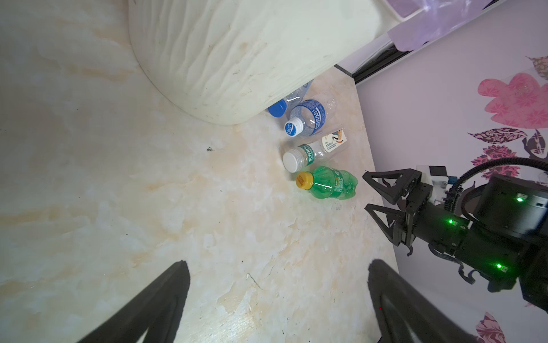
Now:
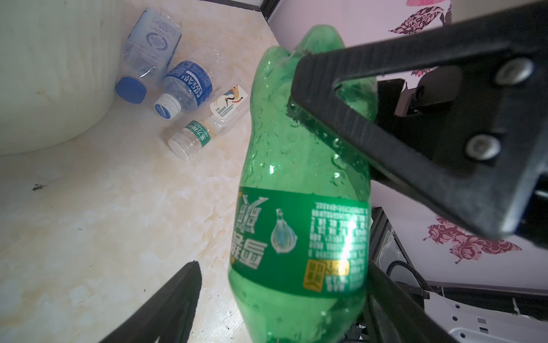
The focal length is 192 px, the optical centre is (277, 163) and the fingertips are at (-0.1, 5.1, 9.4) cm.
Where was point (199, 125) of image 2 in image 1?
[310, 149]
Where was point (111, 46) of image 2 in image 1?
[309, 75]
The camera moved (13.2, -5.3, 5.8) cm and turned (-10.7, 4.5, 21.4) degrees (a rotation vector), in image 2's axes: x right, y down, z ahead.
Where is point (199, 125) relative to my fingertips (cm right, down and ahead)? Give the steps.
Match in image 1: (310, 149)
Lens distortion: small
With the camera's turn undone = (310, 149) rotated by (10.7, -4.5, -21.4) degrees = (282, 104)
Shift in x = 282 − 199 = 83 px
Pixels from centre = 282 − 277 = 5 px
Depth = (focal length × move right − pixels from centre × move ahead) / shift = (192 × 13.2 − 5 × 5.8) / 83 = (2534.4 − 29) / 83 = 2505.4 / 83 = 30.2 cm
Right of the camera ≈ -12.3 cm
Down from the camera ≈ -5.6 cm
Offset = (right, down, depth) − fingertips = (-12.3, -5.6, 30.2) − (-0.1, 5.1, 9.4) = (-12.2, -10.7, 20.8) cm
Between the fingers? no
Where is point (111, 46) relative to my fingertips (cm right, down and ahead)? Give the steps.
Match in image 1: (309, 75)
Lens distortion: small
With the camera's turn undone = (309, 75) rotated by (10.7, -4.5, -21.4) degrees = (252, 24)
Shift in x = 252 − 111 = 141 px
Pixels from centre = 252 − 277 = -25 px
Depth = (focal length × move right − pixels from centre × move ahead) / shift = (192 × 13.2 − (-25) × 5.8) / 141 = (2534.4 − (-145)) / 141 = 2679.4 / 141 = 19.0 cm
Right of the camera ≈ -16.5 cm
Down from the camera ≈ -10.9 cm
Offset = (right, down, depth) − fingertips = (-16.5, -10.9, 19.0) − (-0.1, 5.1, 9.4) = (-16.4, -16.0, 9.6) cm
Between the fingers? no
